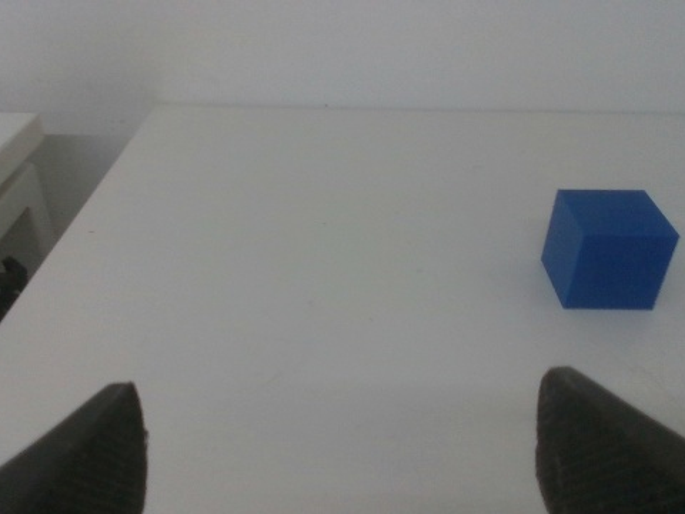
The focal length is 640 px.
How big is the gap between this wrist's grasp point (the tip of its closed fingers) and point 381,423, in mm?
185

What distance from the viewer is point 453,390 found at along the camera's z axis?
1.032 feet

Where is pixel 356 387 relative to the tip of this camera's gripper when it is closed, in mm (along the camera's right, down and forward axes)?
(5, 35, 196)

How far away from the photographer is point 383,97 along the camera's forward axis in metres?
0.62

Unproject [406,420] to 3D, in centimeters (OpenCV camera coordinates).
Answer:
(2.9, 7.5, 29.8)

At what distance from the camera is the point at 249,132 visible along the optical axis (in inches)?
22.69

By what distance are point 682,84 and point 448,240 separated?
1.072 feet

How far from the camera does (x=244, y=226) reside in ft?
1.45

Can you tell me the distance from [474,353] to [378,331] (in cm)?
5.2

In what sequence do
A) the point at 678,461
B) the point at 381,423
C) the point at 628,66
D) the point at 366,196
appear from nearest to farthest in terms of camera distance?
the point at 678,461
the point at 381,423
the point at 366,196
the point at 628,66

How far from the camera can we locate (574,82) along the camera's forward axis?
0.60 metres

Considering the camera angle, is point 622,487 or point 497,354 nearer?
point 622,487

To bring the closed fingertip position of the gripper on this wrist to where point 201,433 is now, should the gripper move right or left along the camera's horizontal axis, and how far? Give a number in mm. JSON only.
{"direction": "left", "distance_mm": 65}

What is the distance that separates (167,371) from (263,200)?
18.2cm

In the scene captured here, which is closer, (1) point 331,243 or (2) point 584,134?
(1) point 331,243

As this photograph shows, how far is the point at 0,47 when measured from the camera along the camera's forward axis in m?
0.61

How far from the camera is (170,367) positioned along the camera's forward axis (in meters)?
0.33

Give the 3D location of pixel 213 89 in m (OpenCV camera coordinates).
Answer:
(-0.124, -0.161, 0.619)

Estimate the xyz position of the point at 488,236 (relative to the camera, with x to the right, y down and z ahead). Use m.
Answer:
(0.098, -0.014, 0.433)

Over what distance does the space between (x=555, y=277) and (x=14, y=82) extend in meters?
0.54

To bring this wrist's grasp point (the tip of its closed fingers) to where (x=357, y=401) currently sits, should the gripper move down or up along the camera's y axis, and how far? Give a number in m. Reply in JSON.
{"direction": "down", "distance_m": 0.040}

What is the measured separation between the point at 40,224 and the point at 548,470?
628 mm

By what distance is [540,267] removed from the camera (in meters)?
0.40

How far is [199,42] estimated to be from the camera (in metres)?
0.59

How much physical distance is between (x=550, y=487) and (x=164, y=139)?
0.51 meters

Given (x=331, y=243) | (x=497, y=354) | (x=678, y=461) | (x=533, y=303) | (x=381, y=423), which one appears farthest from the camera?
(x=331, y=243)
